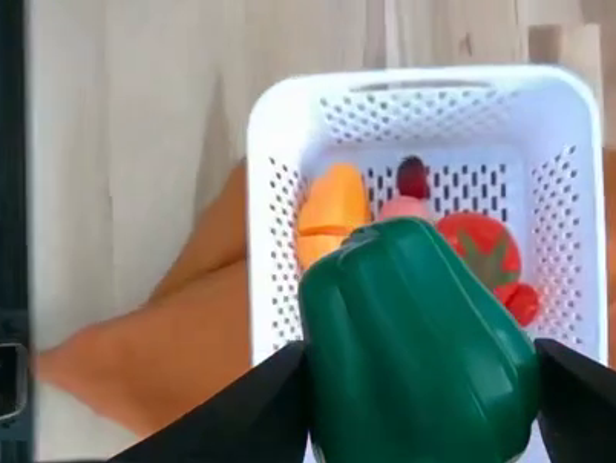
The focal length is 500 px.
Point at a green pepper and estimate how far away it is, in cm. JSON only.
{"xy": [409, 368], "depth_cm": 8.4}
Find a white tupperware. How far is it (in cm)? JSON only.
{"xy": [417, 83], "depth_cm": 22.5}
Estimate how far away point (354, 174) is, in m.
0.267
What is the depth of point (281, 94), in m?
0.214
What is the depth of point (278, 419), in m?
0.079
